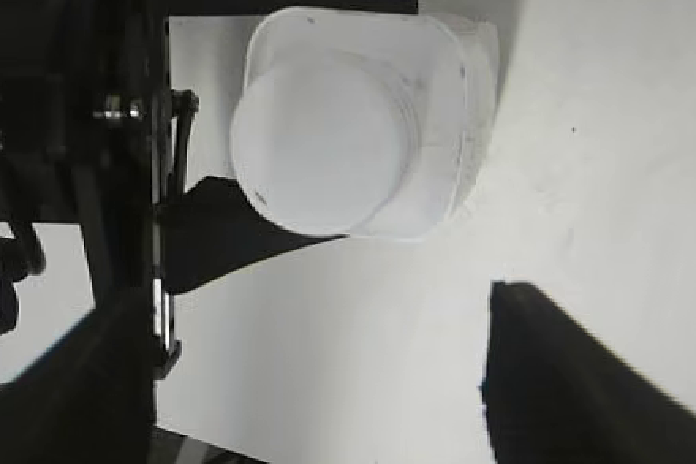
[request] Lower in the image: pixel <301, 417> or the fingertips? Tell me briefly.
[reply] In the image, pixel <301, 417> appears lower than the fingertips.
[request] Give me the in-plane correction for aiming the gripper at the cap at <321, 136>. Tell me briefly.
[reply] Slide 0.002 meters to the right and 0.012 meters up.
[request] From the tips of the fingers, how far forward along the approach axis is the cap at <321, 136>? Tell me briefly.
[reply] 0.059 meters in the pointing direction.
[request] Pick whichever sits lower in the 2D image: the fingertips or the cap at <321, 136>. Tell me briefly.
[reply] In the 2D image, the fingertips appear lower than the cap at <321, 136>.
